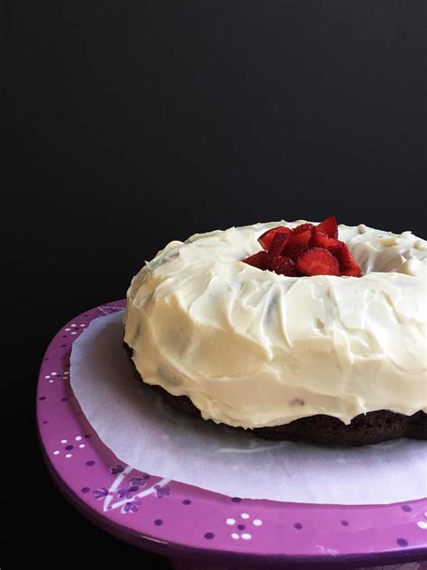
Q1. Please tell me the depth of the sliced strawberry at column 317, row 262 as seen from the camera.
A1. Roughly 0.561 m

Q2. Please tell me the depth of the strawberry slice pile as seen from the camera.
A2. Roughly 0.565 m

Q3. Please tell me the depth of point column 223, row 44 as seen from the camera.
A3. Roughly 0.730 m

